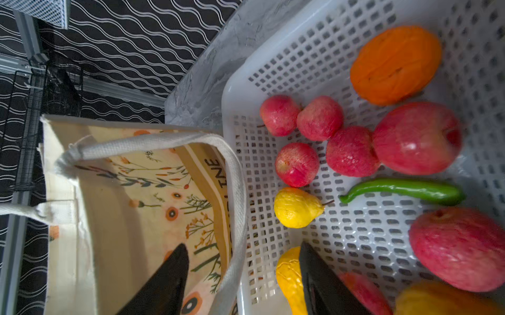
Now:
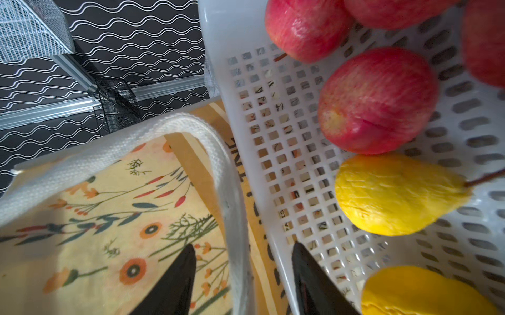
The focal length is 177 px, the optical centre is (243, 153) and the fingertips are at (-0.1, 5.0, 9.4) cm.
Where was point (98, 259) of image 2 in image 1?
[153, 200]
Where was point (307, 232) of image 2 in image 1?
[254, 226]
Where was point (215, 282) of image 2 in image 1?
[206, 239]
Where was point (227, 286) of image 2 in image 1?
[212, 243]
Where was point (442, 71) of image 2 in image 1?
[320, 160]
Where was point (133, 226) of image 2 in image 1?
[165, 190]
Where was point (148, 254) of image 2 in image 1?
[179, 207]
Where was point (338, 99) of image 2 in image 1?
[287, 157]
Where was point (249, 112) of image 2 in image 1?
[238, 148]
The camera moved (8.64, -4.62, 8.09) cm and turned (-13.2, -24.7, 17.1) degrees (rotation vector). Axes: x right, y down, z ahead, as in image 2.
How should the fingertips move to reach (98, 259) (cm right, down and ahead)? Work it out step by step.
Same point in image 1: (153, 200)
Lens distortion: small
Corrected for the turn = (153, 200) rotated by (13.2, 24.7, -17.1) degrees = (246, 166)
Shift in x = 246 - 98 = 148 px
Pixels from centre = 246 - 243 = 3 px
Depth = (focal length * move right - pixels from centre * move ahead) / shift = (177 * 8.64 - 3 * 8.09) / 148 = (1529.28 - 24.27) / 148 = 1505.01 / 148 = 10.2 cm
Right of the camera ≈ -8.4 cm
Down from the camera ≈ 5.8 cm
Offset = (right, down, depth) - fingertips = (-8.4, 5.8, 10.2) - (-0.1, 5.0, 9.4) = (-8.3, 0.8, 0.8) cm
Would closing now pinch that exact spot? no
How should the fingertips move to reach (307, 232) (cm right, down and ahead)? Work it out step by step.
Same point in image 1: (254, 226)
Lens distortion: small
Corrected for the turn = (254, 226) rotated by (13.2, 24.7, -17.1) degrees = (352, 170)
Shift in y = 170 - 232 = -62 px
Pixels from centre = 170 - 153 = 17 px
Depth = (focal length * move down - pixels from centre * move ahead) / shift = (177 * (-4.62) - 17 * 8.09) / (-62) = (-817.74 - 137.53) / (-62) = -955.27 / (-62) = 15.4 cm
Right of the camera ≈ 5.6 cm
Down from the camera ≈ 6.5 cm
Offset = (right, down, depth) - fingertips = (5.6, 6.5, 15.4) - (-0.1, 5.0, 9.4) = (5.7, 1.5, 6.0) cm
Would closing now pinch that exact spot? no
